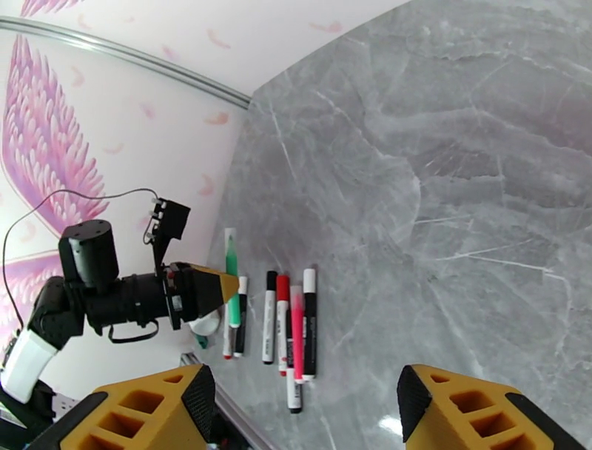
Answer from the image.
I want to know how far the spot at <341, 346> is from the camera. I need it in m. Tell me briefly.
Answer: From the lens, the spot at <341, 346> is about 0.34 meters away.
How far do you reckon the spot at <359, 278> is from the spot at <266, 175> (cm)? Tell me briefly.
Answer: The Euclidean distance from the spot at <359, 278> to the spot at <266, 175> measures 33 centimeters.
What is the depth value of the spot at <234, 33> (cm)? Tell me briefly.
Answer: The estimated depth of the spot at <234, 33> from the camera is 56 centimeters.
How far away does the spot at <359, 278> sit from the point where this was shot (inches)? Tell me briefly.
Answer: The z-distance from the camera to the spot at <359, 278> is 14 inches.
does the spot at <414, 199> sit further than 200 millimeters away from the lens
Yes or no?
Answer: yes
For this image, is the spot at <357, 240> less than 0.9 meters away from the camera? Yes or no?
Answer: yes
